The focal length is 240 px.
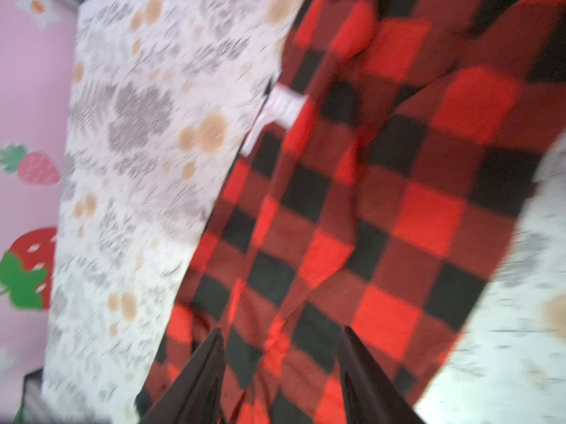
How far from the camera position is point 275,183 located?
0.213m

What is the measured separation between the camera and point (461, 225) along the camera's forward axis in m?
0.165

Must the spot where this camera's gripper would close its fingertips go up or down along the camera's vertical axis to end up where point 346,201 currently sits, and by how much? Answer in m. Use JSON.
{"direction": "up", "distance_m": 0.056}

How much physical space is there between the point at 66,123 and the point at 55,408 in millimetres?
512

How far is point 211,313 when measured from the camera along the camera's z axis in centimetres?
26.6

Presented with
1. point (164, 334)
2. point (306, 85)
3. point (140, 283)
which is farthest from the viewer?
point (140, 283)

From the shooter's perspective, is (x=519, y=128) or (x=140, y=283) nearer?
(x=519, y=128)

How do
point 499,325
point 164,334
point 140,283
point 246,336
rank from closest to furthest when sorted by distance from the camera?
point 499,325 < point 246,336 < point 164,334 < point 140,283

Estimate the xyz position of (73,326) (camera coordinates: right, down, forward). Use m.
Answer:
(-0.370, 0.189, 0.423)

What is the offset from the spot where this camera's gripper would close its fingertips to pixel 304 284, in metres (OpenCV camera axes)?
(0.019, 0.010, 0.111)

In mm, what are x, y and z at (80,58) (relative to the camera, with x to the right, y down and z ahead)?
(-378, -269, 436)

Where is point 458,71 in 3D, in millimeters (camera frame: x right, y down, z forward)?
(123, -92, 165)

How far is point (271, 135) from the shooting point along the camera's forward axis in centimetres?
23.3

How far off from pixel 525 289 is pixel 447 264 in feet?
0.159

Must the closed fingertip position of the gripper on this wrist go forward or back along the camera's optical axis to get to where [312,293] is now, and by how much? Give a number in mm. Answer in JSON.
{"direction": "forward", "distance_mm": 111}

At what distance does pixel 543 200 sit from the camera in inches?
6.15

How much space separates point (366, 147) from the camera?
0.192 metres

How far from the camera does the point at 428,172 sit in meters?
0.173

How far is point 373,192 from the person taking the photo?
0.613 ft

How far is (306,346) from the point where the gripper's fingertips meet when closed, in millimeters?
134

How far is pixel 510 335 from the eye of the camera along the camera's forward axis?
16.2cm

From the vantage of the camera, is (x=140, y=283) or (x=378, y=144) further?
(x=140, y=283)

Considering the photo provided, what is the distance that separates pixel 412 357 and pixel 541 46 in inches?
8.10

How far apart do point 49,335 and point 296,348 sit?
0.538 meters

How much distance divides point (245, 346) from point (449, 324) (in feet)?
0.560

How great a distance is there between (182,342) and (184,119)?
9.96 inches

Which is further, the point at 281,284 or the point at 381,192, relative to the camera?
the point at 281,284
